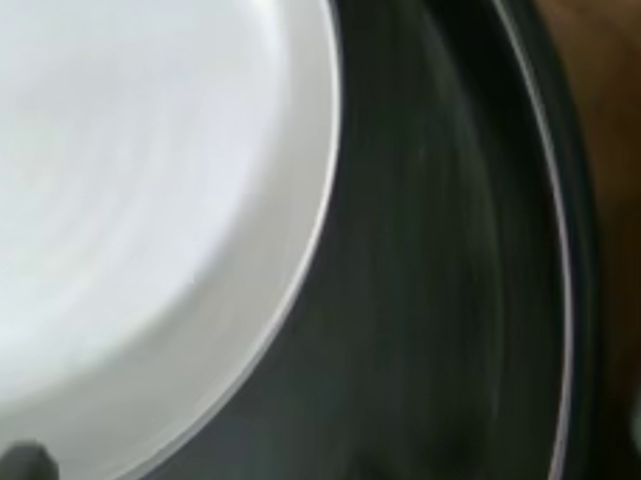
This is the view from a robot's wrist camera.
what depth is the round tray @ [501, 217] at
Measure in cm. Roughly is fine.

22 cm

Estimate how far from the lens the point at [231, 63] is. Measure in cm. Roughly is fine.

21 cm

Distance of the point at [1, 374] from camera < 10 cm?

no

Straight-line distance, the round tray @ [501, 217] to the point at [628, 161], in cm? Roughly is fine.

4 cm

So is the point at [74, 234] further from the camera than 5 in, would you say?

yes

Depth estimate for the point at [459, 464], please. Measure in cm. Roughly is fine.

23 cm

